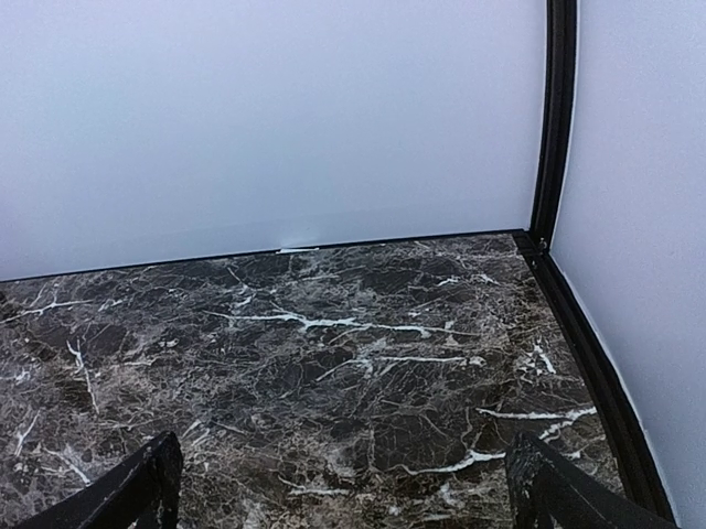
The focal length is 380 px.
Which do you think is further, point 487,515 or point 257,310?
point 257,310

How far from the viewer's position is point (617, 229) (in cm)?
35.1

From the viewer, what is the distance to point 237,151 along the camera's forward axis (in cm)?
49.0

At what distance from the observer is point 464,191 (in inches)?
20.36

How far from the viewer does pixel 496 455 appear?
0.882 feet

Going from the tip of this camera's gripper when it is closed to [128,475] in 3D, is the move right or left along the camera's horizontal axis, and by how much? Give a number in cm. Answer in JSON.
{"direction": "left", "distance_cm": 4.9}

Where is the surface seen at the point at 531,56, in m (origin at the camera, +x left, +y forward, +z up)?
(-0.243, 0.395, 0.269)

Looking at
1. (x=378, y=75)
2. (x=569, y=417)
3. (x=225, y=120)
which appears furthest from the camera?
(x=225, y=120)

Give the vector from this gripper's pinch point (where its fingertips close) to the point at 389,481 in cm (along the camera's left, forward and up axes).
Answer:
(-3.7, 17.4, -12.1)

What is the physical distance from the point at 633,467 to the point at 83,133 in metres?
0.79

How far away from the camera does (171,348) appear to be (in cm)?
41.5

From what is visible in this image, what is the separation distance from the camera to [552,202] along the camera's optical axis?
496 millimetres

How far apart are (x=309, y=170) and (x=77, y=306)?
42.9 centimetres

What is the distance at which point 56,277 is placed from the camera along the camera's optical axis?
588mm

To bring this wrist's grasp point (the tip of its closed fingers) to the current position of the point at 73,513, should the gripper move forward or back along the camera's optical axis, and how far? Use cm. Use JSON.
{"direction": "back", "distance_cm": 4.3}

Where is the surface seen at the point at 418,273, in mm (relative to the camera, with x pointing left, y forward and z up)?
(-95, 468, -11)

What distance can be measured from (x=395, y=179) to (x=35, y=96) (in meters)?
0.58

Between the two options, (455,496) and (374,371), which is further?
(374,371)

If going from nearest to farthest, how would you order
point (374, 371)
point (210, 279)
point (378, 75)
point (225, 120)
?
1. point (374, 371)
2. point (378, 75)
3. point (225, 120)
4. point (210, 279)

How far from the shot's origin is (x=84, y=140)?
471 mm

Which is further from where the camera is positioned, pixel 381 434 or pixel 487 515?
pixel 381 434

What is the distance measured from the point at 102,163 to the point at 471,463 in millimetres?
621

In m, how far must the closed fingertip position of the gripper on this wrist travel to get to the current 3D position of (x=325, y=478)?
0.22

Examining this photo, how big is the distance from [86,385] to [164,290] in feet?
0.60

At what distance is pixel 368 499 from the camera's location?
10.12 inches

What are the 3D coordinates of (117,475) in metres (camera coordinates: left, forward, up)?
(0.051, 0.066, -0.048)

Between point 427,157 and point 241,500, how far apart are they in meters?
0.46
